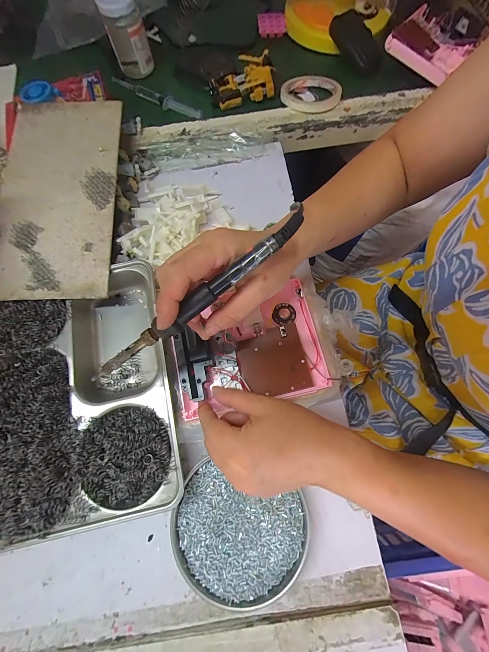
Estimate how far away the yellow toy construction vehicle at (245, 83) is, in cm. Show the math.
Endpoints: (209, 89), (274, 71)
Physical span ~ 11.3 cm
Span in pixels = sqrt((274 - 209)**2 + (89 - 71)**2) = 67 px
Focal length ~ 270 px
Distance from the camera = focal length * physical span / span in pixels = 270 * 11.3 / 67 = 45.5 cm
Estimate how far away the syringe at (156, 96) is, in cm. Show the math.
Endpoints: (112, 77), (201, 119)
Physical span ~ 17.2 cm
Span in pixels = sqrt((201 - 112)**2 + (119 - 77)**2) = 98 px
Distance from the camera = focal length * physical span / span in pixels = 270 * 17.2 / 98 = 47.4 cm
